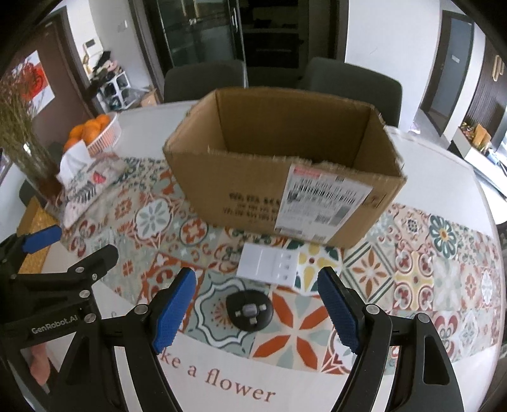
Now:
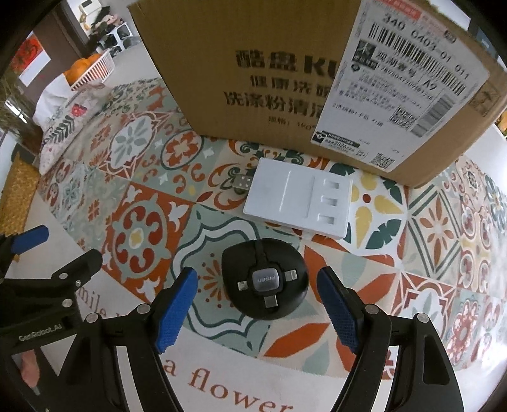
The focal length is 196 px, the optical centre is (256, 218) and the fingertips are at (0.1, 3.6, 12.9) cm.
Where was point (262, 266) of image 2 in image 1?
[248, 303]
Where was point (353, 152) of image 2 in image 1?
[299, 235]
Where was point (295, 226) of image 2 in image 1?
[266, 281]
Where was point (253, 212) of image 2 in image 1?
[242, 274]
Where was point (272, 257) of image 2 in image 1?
[253, 299]
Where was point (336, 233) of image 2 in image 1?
[288, 284]
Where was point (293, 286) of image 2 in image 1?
[265, 313]
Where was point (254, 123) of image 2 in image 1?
[239, 221]
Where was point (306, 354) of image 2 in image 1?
[278, 354]
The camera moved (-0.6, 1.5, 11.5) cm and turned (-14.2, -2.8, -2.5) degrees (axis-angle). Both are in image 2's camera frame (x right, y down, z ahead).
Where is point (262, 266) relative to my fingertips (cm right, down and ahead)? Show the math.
Match in image 1: (248, 303)
Lens distortion: too large to triangulate
Depth by eye ≈ 11.6 cm
Right of the camera = (x − centre x) × depth ÷ focal length = (262 − 256) × 11.6 ÷ 196 = 0.4 cm
Down from the camera = (y − centre y) × depth ÷ focal length = (266 − 218) × 11.6 ÷ 196 = 2.8 cm
From the fingertips = (right, down, depth) − fingertips = (0.4, 2.8, 11.6) − (0.1, 3.6, 12.9) = (0.3, -0.8, -1.3) cm
Would closing now pinch that exact spot? maybe
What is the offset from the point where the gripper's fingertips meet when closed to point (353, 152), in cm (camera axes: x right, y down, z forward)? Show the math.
Match in image 1: (299, 235)
Lens distortion: too large to triangulate
Depth by eye ≈ 13.4 cm
Right of the camera ≈ 7.6 cm
Down from the camera ≈ -5.2 cm
From the fingertips = (right, down, depth) − fingertips = (7.6, -5.2, 13.4) − (0.1, 3.6, 12.9) = (7.5, -8.8, 0.5) cm
Would closing now pinch that exact spot? no
